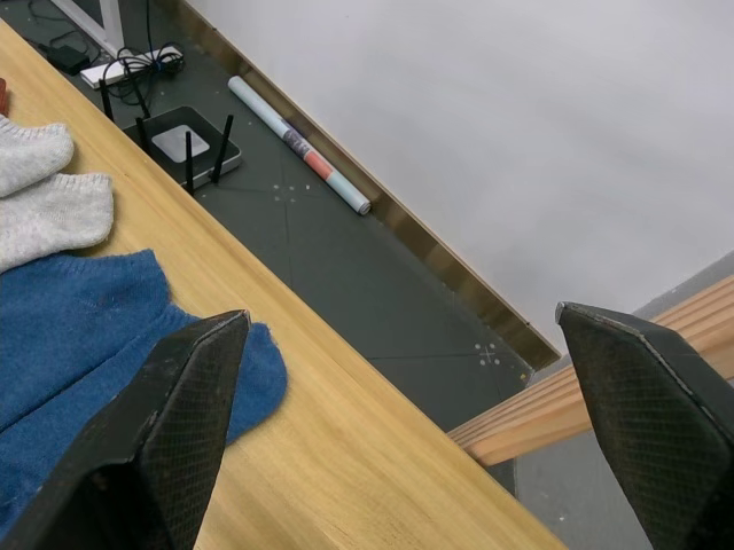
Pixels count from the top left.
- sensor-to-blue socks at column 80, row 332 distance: 0.26 m
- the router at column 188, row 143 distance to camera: 0.99 m
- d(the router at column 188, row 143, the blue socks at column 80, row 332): 0.82 m
